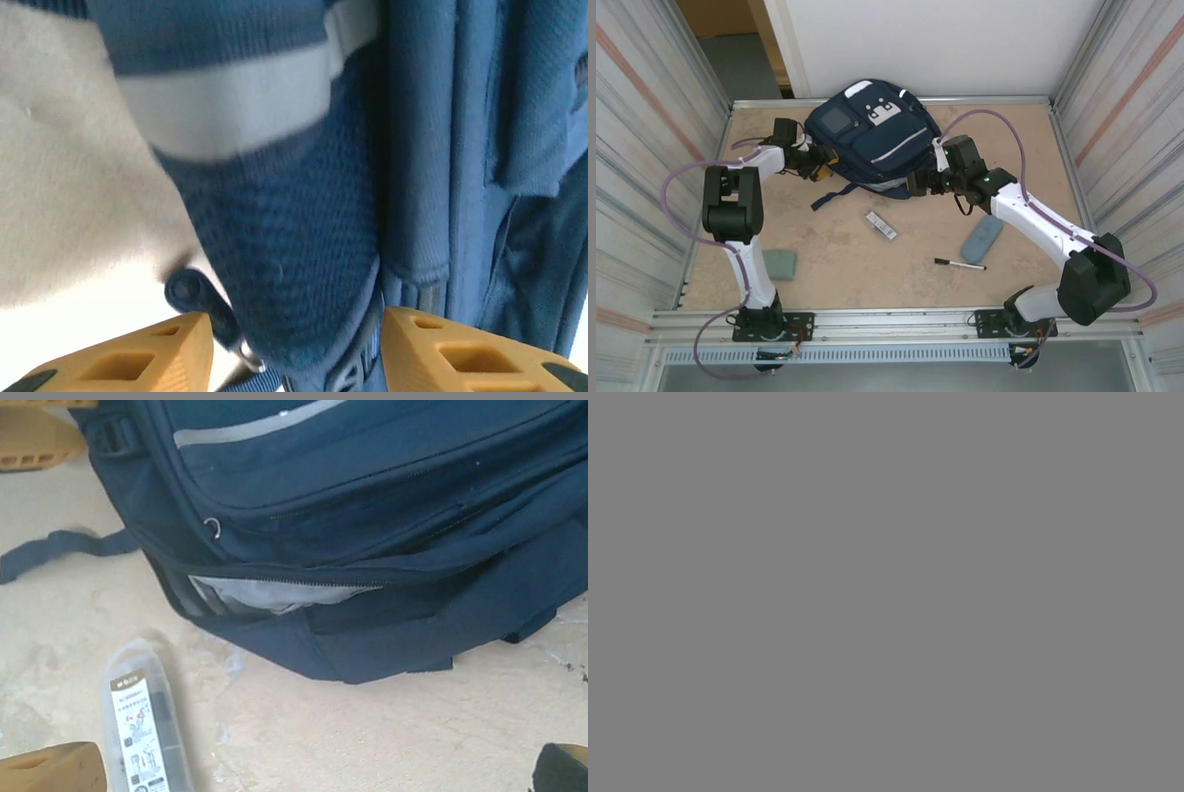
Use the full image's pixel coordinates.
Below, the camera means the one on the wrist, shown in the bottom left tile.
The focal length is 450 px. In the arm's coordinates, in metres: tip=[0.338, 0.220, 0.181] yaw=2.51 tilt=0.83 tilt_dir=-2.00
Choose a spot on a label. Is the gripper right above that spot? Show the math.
Label: pixel (152, 764)
Going straight down, the gripper lands at: (385, 764)
Gap right in the image ≈ -0.134 m
Gap up in the image ≈ -0.001 m
Image right, in the arm's axes = (cos(yaw), sin(yaw)) = (cos(2.51), sin(2.51)) = (-0.807, 0.590)
Image up, in the arm's axes = (-sin(yaw), cos(yaw)) = (-0.590, -0.807)
Move = gap right · image right + gap up · image up = -0.134 · (-0.807, 0.590) + (-0.001) · (-0.590, -0.807) = (0.109, -0.078) m
Goal = tip + move = (0.338, 0.220) + (0.109, -0.078) = (0.447, 0.142) m
Distance to move = √(0.109² + (-0.078)²) = 0.134 m
Lined up (within 0.02 m)? 0.134 ≥ 0.02, so no
